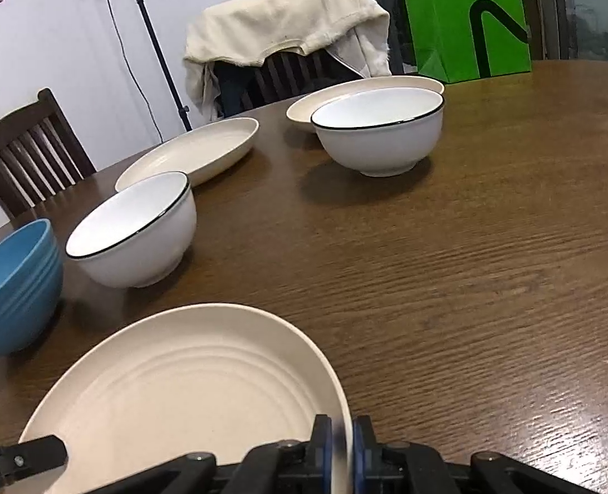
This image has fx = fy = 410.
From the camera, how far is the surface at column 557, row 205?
275 millimetres
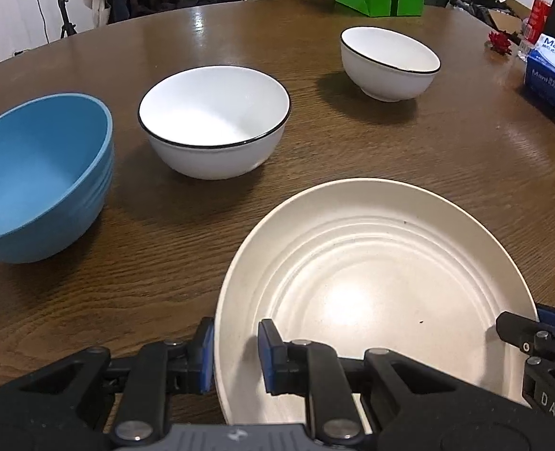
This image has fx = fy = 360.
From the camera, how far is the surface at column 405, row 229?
220 millimetres
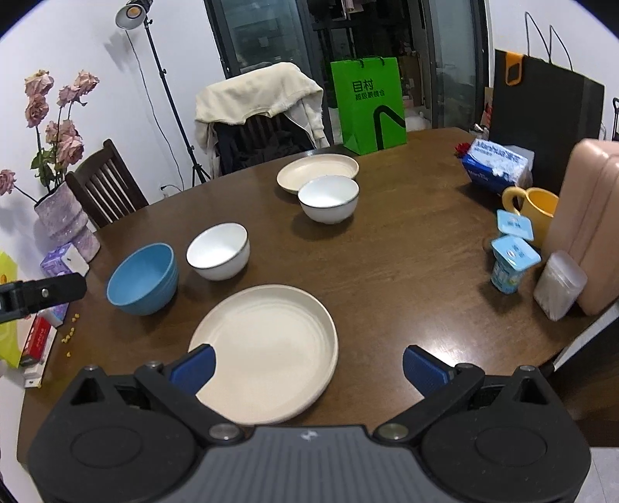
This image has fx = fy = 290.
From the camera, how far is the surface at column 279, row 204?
650 millimetres
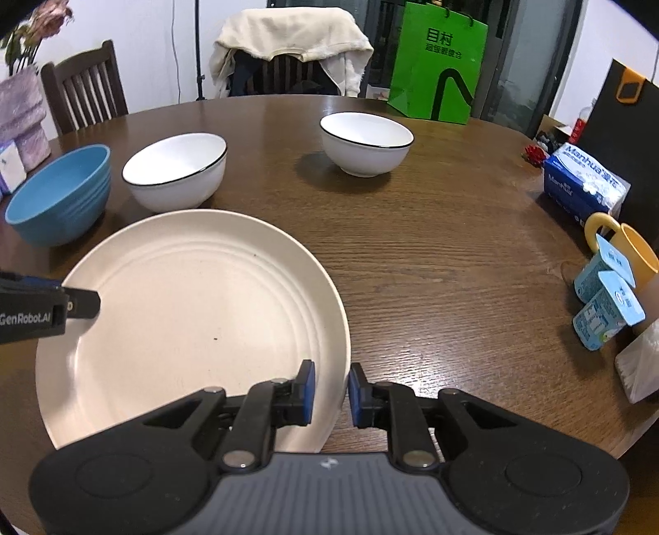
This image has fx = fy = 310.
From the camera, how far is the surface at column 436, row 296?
262 millimetres
